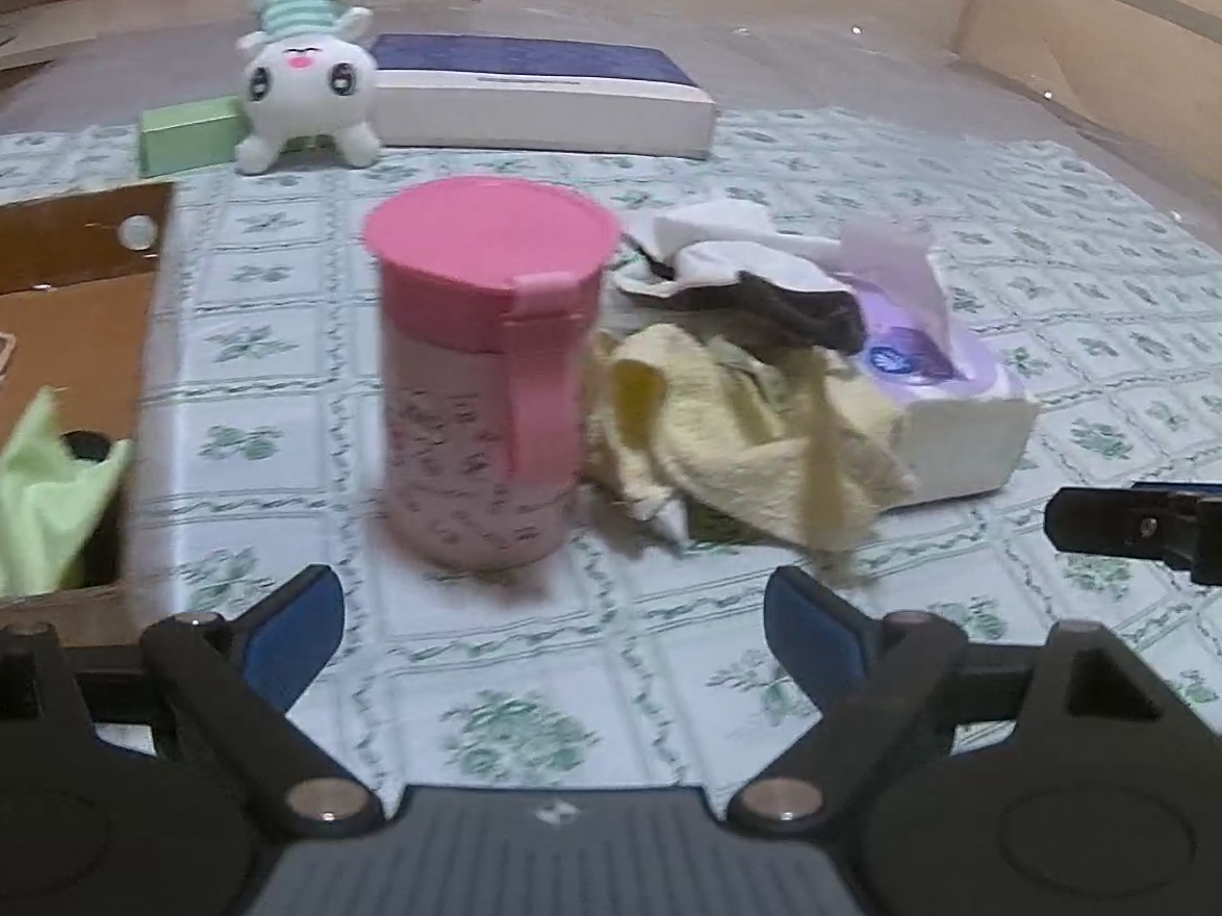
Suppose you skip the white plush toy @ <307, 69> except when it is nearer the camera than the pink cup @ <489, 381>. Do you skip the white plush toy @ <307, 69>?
yes

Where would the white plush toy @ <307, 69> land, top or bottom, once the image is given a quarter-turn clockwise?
top

